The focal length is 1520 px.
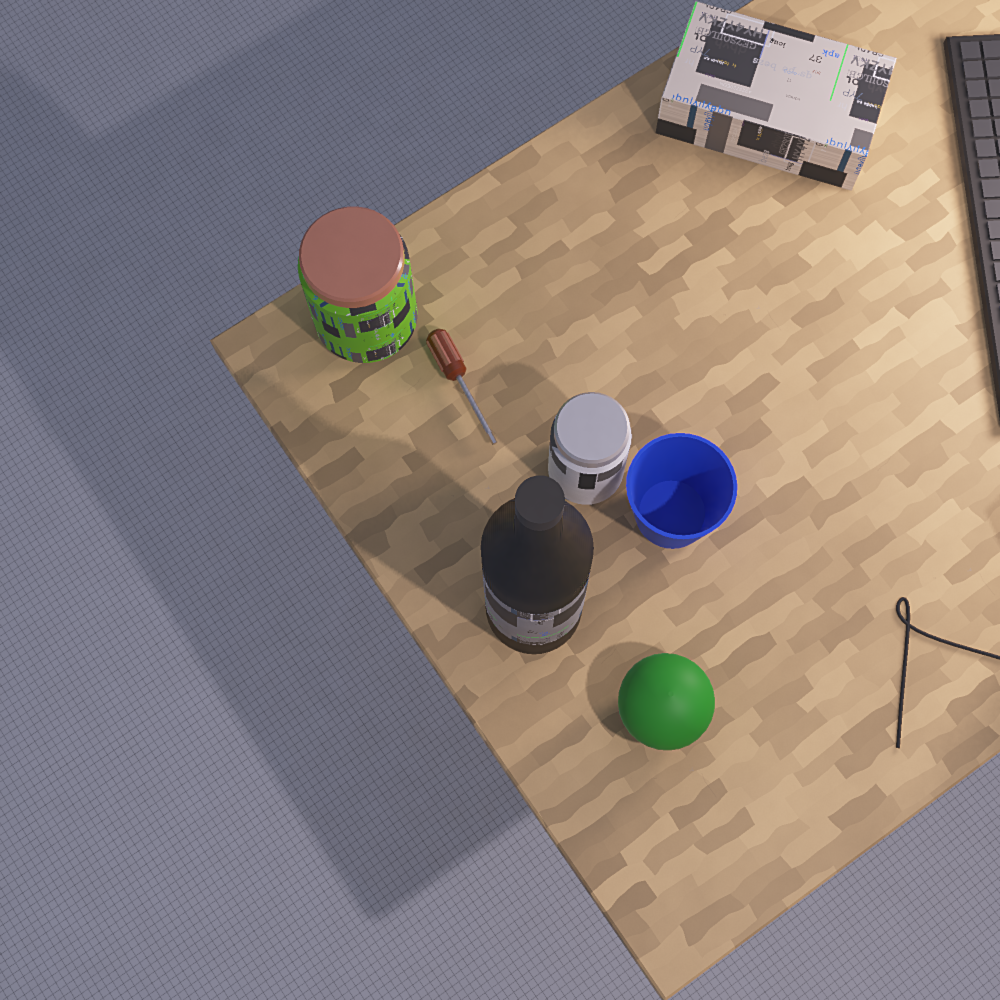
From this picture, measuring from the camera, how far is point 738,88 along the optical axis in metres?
1.256

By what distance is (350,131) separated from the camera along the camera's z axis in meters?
2.046

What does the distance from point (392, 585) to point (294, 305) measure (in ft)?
0.839

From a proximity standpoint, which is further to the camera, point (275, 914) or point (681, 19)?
point (681, 19)

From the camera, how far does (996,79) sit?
130.6 cm

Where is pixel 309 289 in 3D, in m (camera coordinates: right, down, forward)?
(-0.145, -0.161, 1.158)

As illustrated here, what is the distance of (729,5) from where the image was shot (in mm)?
2096

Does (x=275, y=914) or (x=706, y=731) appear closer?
(x=706, y=731)

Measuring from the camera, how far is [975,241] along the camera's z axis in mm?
1273

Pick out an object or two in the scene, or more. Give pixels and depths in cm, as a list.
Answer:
- bottle (536, 567): 97.7 cm
- cup (680, 489): 121.8 cm

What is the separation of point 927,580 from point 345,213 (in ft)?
1.764

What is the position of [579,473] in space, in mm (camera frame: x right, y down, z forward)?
(60, -20, 1138)

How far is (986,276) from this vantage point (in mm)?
1257

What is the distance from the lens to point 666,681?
1107 mm

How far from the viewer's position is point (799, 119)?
1.248 metres

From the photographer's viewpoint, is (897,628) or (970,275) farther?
(970,275)

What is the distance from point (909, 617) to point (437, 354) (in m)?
0.431

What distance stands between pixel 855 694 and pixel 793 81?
0.505 metres
